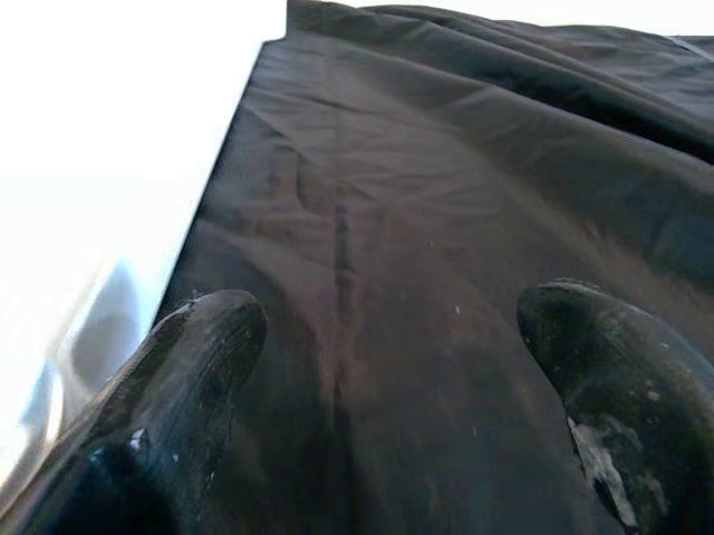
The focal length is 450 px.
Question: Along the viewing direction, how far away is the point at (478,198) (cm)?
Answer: 24 centimeters.

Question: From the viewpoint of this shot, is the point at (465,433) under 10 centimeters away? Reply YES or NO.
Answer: NO.

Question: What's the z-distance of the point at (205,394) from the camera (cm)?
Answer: 7 centimeters.

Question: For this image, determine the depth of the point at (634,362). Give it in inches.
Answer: 3 inches.

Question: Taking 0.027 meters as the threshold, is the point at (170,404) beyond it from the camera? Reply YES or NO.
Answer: YES.

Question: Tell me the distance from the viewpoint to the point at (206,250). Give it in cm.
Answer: 20 centimeters.

